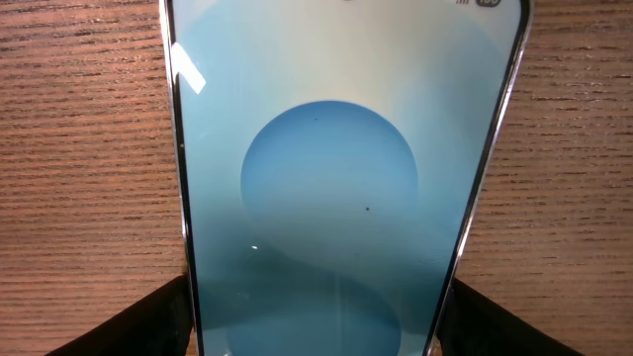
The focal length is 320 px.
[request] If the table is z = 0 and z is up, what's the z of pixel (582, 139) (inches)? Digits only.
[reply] 0.0
